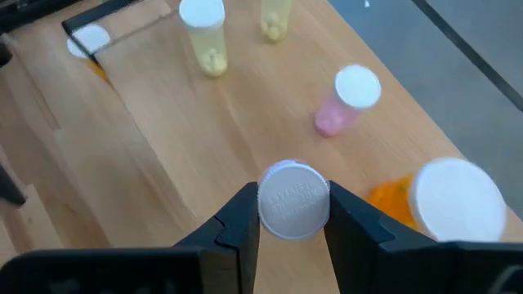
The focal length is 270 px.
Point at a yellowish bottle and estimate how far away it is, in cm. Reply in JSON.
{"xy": [279, 21], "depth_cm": 20.8}
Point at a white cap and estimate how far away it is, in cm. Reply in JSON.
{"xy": [458, 207], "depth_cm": 12.8}
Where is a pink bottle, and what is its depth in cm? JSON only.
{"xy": [353, 97], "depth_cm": 14.6}
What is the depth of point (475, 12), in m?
1.525
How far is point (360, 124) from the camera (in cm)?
21.1
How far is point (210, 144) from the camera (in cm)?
19.8
